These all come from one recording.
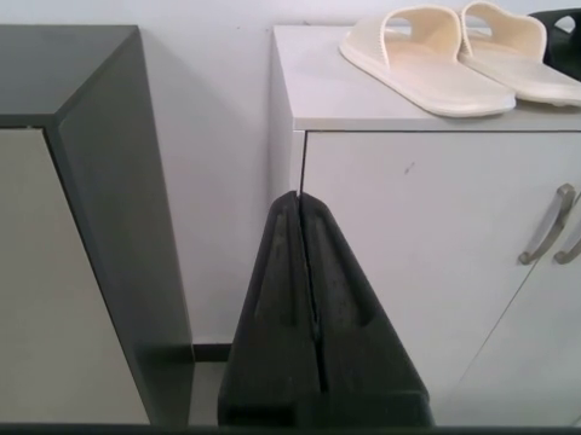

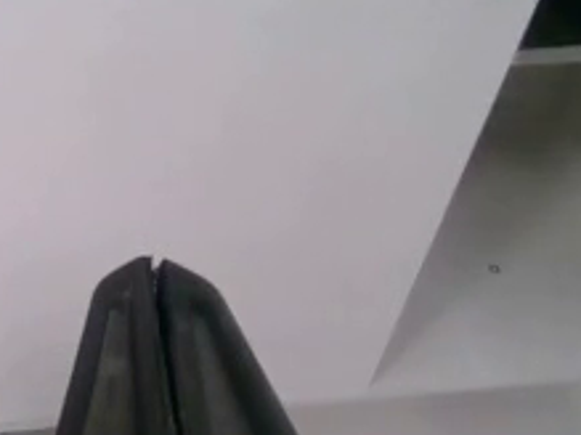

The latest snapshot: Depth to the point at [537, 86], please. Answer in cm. 75.0 cm.
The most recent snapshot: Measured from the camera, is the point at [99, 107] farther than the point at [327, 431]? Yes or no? No.
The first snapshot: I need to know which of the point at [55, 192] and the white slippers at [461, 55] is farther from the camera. The white slippers at [461, 55].
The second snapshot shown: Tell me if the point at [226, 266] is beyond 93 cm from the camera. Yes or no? No.
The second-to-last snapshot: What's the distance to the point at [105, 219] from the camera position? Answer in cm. 35.7 cm.
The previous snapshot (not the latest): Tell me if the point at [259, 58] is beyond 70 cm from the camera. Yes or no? No.
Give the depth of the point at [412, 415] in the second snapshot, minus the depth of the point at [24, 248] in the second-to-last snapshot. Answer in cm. 36.3 cm.
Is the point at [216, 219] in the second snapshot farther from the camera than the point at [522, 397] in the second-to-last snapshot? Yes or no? No.
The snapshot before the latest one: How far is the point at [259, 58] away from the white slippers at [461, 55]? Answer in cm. 25.6 cm.
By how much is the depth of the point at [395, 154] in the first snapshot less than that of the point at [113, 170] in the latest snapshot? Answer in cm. 7.7 cm.
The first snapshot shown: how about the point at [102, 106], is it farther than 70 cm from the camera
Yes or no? No.
